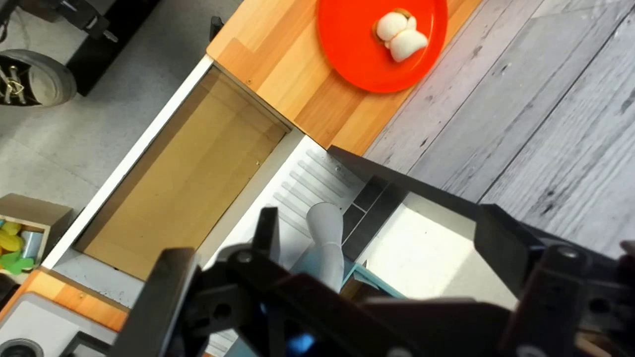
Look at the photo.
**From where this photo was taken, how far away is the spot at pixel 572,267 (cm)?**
10.8 centimetres

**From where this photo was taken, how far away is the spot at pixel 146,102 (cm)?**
95.6 centimetres

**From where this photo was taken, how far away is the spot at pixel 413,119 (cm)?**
46.5 centimetres

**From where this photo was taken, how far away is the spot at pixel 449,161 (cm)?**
35.7 centimetres

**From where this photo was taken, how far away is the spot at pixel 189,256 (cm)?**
11.1 centimetres

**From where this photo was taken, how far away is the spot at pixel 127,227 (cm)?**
53.9 centimetres

